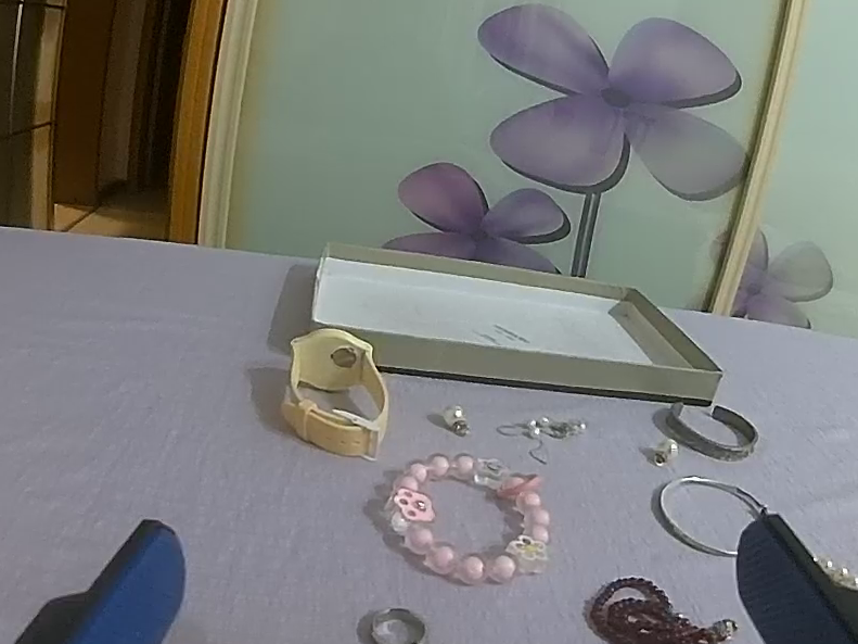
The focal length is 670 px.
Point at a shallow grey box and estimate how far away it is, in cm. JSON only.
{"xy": [439, 316], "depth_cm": 53.0}
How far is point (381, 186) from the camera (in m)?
0.919
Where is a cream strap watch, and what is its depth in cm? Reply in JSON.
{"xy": [331, 361], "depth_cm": 37.3}
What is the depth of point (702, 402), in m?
0.468
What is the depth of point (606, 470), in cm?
36.4
